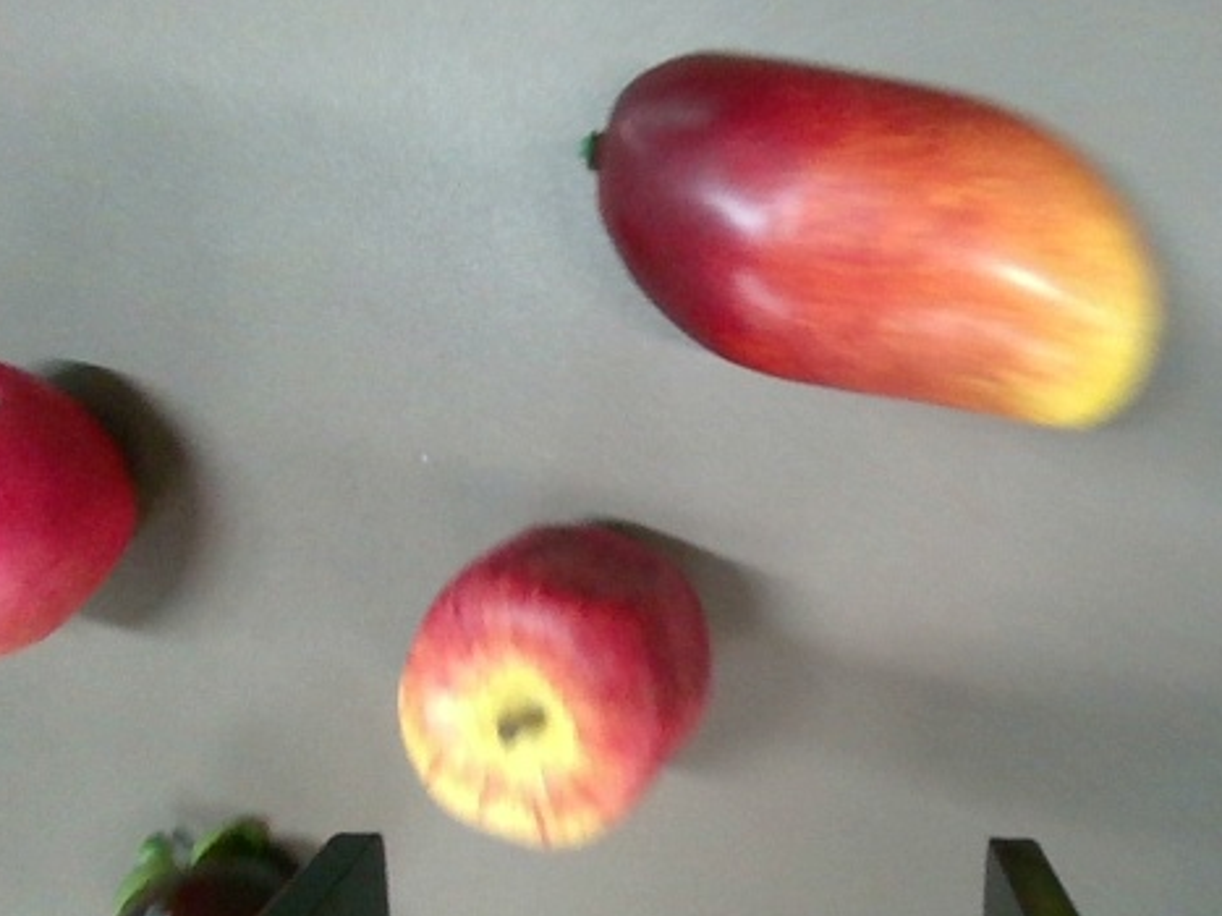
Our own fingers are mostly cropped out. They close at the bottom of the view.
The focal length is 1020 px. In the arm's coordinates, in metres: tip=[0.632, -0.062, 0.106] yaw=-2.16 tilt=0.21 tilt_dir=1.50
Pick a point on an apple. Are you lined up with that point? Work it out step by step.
Apple: pixel (558, 673)
Going straight down, the gripper lands at: (787, 661)
Error right in the image ~ -0.040 m
Error up in the image ~ 0.017 m
Image right, in the arm's axes = (cos(yaw), sin(yaw)) = (cos(-2.16), sin(-2.16)) = (-0.556, -0.831)
Image up, in the arm's axes = (-sin(yaw), cos(yaw)) = (0.831, -0.556)
Move = error right * image right + error up * image up = -0.040 * (-0.556, -0.831) + 0.017 * (0.831, -0.556) = (0.036, 0.024) m
New position = tip + move = (0.632, -0.062) + (0.036, 0.024) = (0.668, -0.038) m
Distance to move = sqrt(0.036**2 + 0.024**2) = 0.043 m
Lined up (within 0.02 m)? 0.043 >= 0.02, so no
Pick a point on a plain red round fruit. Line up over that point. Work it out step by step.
Plain red round fruit: pixel (17, 482)
Going straight down, the gripper lands at: (787, 661)
Error right in the image ~ -0.185 m
Error up in the image ~ 0.054 m
Image right, in the arm's axes = (cos(yaw), sin(yaw)) = (cos(-2.16), sin(-2.16)) = (-0.556, -0.831)
Image up, in the arm's axes = (-sin(yaw), cos(yaw)) = (0.831, -0.556)
Move = error right * image right + error up * image up = -0.185 * (-0.556, -0.831) + 0.054 * (0.831, -0.556) = (0.148, 0.124) m
New position = tip + move = (0.632, -0.062) + (0.148, 0.124) = (0.780, 0.062) m
Distance to move = sqrt(0.148**2 + 0.124**2) = 0.193 m
Lined up to begin with (within 0.02 m)? 0.193 >= 0.02, so no
